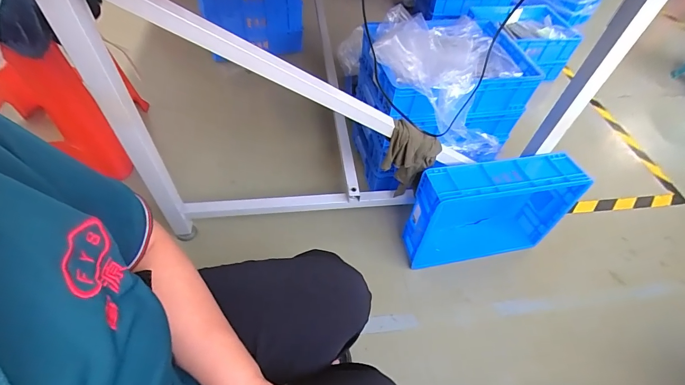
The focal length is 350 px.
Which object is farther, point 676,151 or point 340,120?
point 676,151

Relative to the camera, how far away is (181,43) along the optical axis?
1382mm

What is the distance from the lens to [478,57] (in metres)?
0.93

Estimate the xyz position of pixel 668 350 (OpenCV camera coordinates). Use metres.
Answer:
(0.837, 0.406, 0.896)

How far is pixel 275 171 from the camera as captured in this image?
1.19 metres

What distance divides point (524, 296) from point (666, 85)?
1442 millimetres

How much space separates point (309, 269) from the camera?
0.47 m

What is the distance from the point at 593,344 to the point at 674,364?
0.673ft

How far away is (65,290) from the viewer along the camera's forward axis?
7.37 inches

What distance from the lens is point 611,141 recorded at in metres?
1.36

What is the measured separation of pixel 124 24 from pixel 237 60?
3.250ft

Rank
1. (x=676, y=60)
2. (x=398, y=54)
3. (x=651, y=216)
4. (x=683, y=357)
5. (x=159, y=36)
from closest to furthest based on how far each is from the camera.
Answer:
(x=398, y=54)
(x=683, y=357)
(x=651, y=216)
(x=159, y=36)
(x=676, y=60)

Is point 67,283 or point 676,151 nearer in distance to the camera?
point 67,283

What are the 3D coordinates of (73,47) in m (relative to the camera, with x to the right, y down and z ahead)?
(-0.407, -0.219, 0.528)

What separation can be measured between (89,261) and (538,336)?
99.1cm

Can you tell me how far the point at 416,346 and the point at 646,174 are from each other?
1.10m

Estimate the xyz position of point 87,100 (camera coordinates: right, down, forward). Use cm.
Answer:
(-70.9, -25.5, 97.1)

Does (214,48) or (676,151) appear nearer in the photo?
(214,48)

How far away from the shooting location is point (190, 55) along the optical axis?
1.42m

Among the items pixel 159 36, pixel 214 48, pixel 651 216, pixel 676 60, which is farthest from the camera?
pixel 676 60

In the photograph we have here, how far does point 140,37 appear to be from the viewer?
4.321 ft

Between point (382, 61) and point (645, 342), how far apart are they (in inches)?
38.73

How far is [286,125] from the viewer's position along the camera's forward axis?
1175 millimetres
